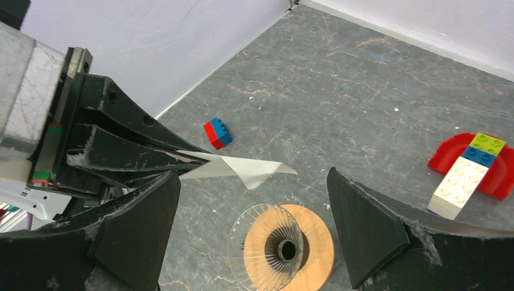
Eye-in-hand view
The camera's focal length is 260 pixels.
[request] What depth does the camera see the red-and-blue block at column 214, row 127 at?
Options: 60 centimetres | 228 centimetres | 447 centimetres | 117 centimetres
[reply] 60 centimetres
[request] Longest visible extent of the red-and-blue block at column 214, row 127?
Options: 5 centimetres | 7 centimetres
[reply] 7 centimetres
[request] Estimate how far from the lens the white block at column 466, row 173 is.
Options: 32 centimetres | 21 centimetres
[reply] 32 centimetres
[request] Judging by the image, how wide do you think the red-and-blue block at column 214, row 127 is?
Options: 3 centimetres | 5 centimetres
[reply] 5 centimetres
